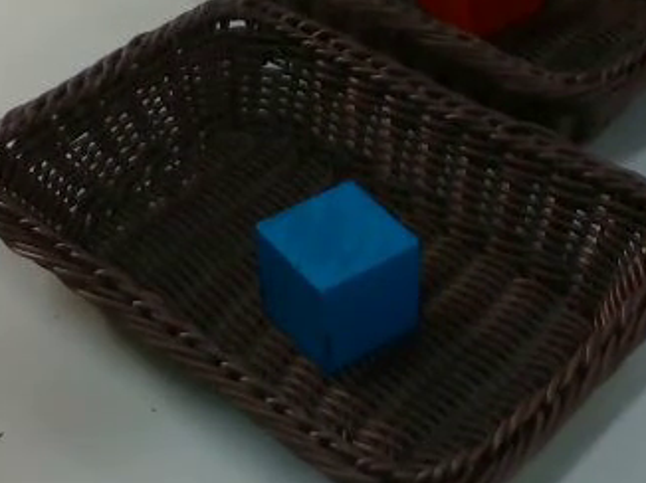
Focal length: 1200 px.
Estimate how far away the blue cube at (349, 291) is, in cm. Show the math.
Real size ≈ 7.0 cm
Edge pixels: (302, 203), (381, 349)
Size in pixels = √((381 − 302)² + (349 − 203)²) = 166 px
Depth = focal length × real size / size in pixels = 1200 × 7.0 / 166 = 50.6 cm
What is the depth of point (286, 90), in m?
0.61
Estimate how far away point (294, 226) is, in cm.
49.3
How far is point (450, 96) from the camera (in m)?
0.55
